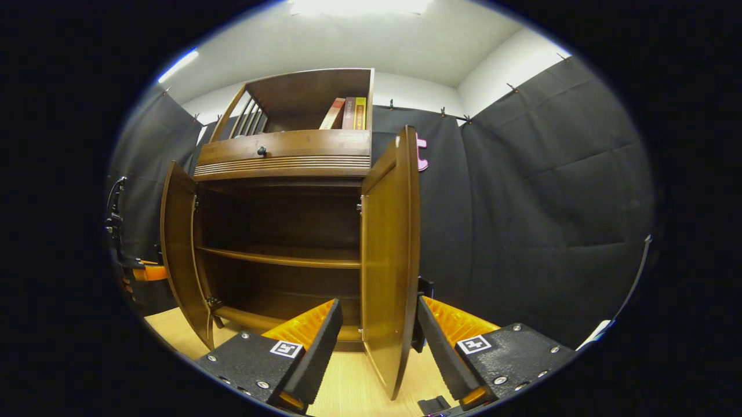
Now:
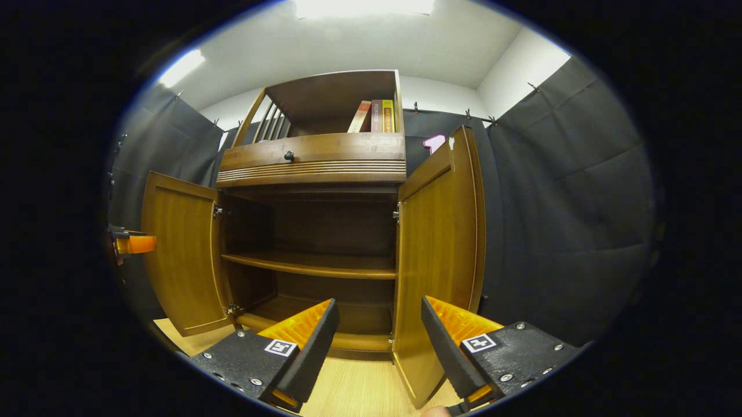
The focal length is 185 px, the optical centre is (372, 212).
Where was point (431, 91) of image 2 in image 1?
[412, 89]
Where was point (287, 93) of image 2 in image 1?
[266, 89]
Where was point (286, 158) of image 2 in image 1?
[259, 154]
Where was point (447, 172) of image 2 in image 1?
[393, 167]
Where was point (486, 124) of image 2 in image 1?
[460, 122]
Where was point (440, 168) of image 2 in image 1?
[388, 164]
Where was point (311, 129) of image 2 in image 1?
[286, 124]
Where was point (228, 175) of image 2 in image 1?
[205, 169]
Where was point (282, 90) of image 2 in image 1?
[261, 86]
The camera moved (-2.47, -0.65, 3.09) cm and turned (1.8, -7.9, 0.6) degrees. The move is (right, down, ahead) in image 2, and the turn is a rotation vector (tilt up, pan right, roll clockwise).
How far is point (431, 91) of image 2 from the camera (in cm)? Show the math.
In image 1: (412, 89)
Lens distortion: too large to triangulate
Depth by eye ≈ 163.8 cm
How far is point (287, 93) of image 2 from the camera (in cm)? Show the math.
In image 1: (266, 89)
Lens distortion: too large to triangulate
Depth by eye ≈ 64.2 cm
